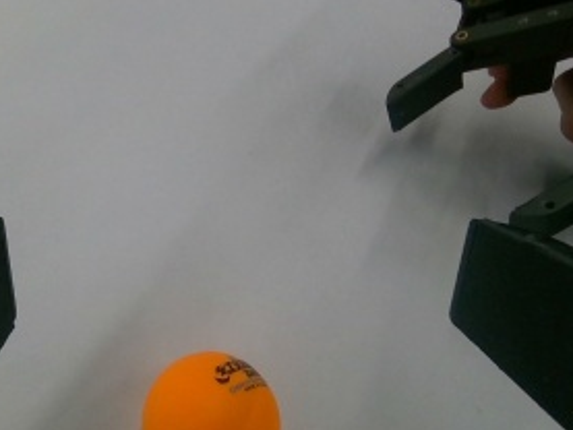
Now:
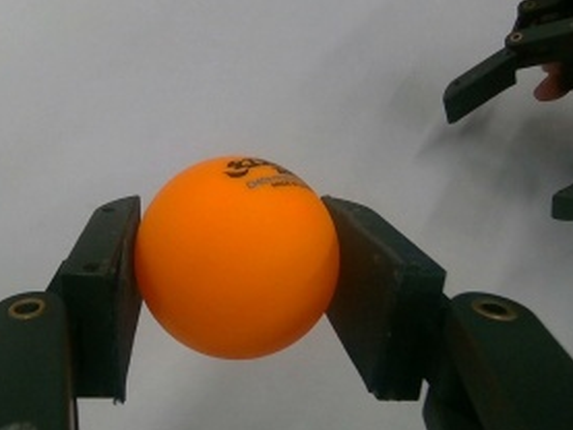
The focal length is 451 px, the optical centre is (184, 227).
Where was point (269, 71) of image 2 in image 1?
[195, 76]
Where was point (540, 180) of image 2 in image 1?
[491, 196]
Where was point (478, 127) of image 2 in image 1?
[423, 138]
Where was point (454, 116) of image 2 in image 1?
[398, 124]
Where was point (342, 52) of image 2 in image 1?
[277, 57]
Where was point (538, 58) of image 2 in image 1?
[485, 60]
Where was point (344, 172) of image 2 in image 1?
[279, 191]
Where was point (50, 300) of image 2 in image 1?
on the gripper
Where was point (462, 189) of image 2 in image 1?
[409, 207]
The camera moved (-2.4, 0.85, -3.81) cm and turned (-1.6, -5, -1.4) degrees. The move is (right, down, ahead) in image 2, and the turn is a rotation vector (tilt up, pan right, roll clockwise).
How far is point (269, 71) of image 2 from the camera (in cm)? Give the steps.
Match in image 1: (195, 76)
Lens distortion: small
With the camera's turn undone = (195, 76) rotated by (1.6, 5, 1.4) degrees = (239, 62)
Disparity in x = 239 - 269 = -30 px
Pixels from centre = 239 - 184 = 55 px
Depth = (focal length * move right - pixels from centre * move ahead) / disparity = (451 * (-2.4) - 55 * (-3.81)) / (-30) = (-1082.4 - (-209.55)) / (-30) = -872.85 / (-30) = 29.1 cm
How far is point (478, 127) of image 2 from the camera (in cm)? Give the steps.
Match in image 1: (423, 138)
Lens distortion: small
With the camera's turn undone = (423, 138) rotated by (1.6, 5, 1.4) degrees = (480, 126)
Disparity in x = 480 - 478 = 2 px, too small to triangulate
Estimated depth: about 28.6 cm
